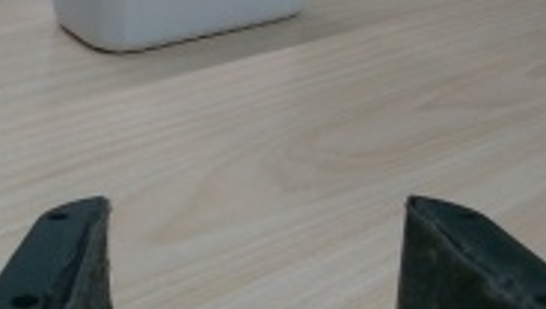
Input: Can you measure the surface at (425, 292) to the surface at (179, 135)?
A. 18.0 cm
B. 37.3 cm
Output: A.
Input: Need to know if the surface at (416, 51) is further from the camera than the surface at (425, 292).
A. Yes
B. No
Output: A.
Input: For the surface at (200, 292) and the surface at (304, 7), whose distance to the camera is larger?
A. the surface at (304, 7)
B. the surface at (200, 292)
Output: A.
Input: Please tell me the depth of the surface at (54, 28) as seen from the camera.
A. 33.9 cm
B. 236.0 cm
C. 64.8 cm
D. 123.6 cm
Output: A.
